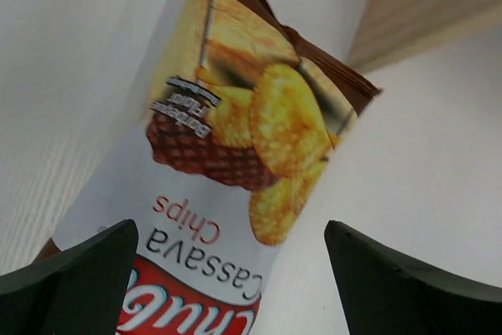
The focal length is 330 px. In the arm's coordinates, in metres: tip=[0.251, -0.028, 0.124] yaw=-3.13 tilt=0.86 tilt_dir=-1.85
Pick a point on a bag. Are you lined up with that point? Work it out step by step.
Bag: at (249, 111)
Going straight down, the gripper lands at: (211, 217)
Error right in the picture ≈ 0.023 m
Error up in the picture ≈ 0.061 m
Picture right, in the arm's axes = (cos(yaw), sin(yaw)) = (cos(-3.13), sin(-3.13)) = (-1.000, -0.012)
Picture up, in the arm's axes = (-sin(yaw), cos(yaw)) = (0.012, -1.000)
Move = error right × picture right + error up × picture up = 0.023 × (-1.000, -0.012) + 0.061 × (0.012, -1.000) = (-0.022, -0.061) m
Goal = tip + move = (0.251, -0.028) + (-0.022, -0.061) = (0.229, -0.089) m
Length of the move = √((-0.022)² + (-0.061)²) = 0.065 m
Lined up (within 0.02 m)? 0.065 ≥ 0.02, so no
